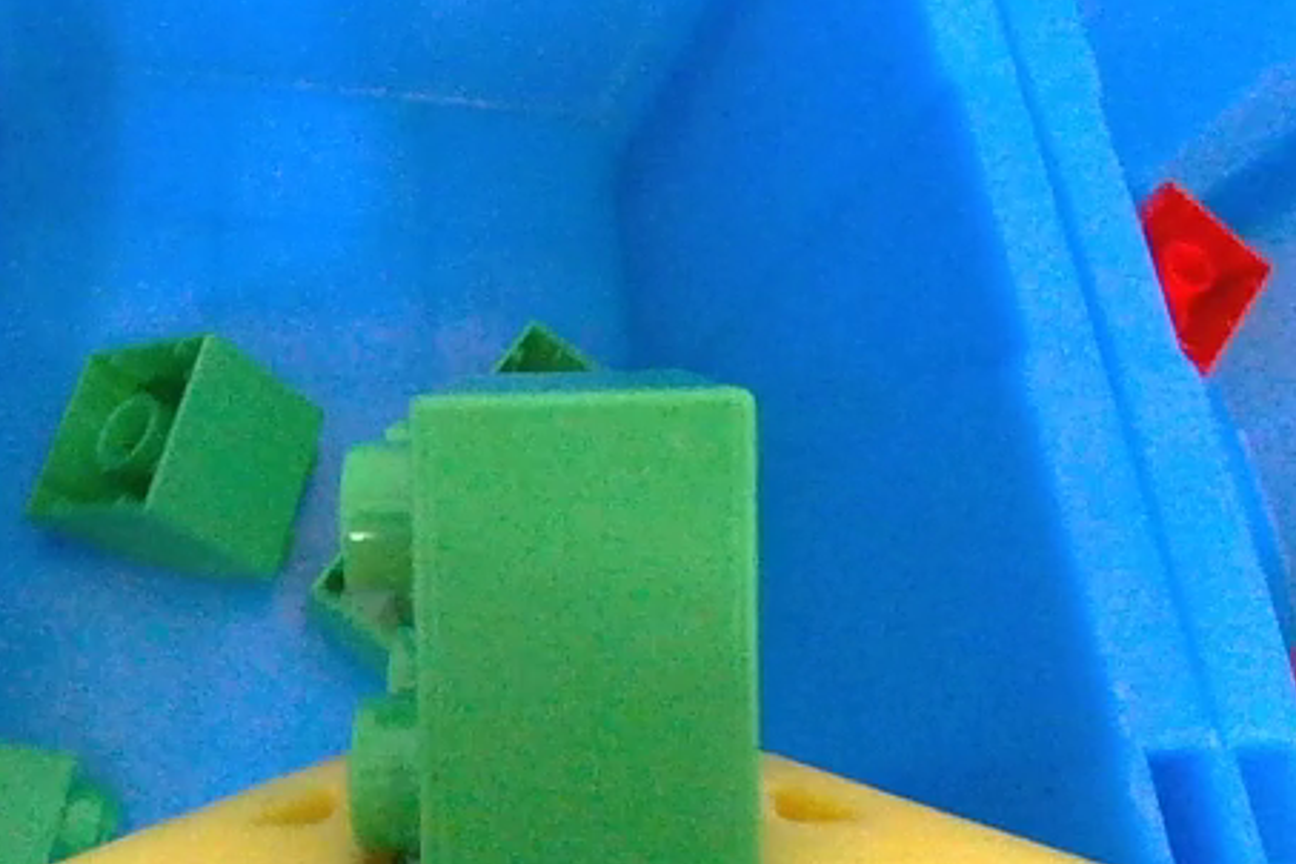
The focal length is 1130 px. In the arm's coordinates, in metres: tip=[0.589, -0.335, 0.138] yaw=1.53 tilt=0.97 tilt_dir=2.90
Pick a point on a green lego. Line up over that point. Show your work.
Green lego: at (582, 670)
Where the gripper would land: (551, 812)
Gap right in the picture: about -0.008 m (measured parallel to the ground, though from here the point appears right of the landing spot)
Gap up in the picture: about 0.004 m
Picture right, in the arm's axes = (cos(yaw), sin(yaw)) = (cos(1.53), sin(1.53)) = (0.041, 0.999)
Picture up, in the arm's axes = (-sin(yaw), cos(yaw)) = (-0.999, 0.041)
Move = gap right * picture right + gap up * picture up = -0.008 * (0.041, 0.999) + 0.004 * (-0.999, 0.041) = (-0.004, -0.008) m
Target = tip + move = (0.589, -0.335) + (-0.004, -0.008) = (0.585, -0.343) m
Distance to move = sqrt((-0.004)^2 + (-0.008)^2) = 0.009 m
Lined up before the move (within 0.02 m)? 0.009 < 0.02, so yes
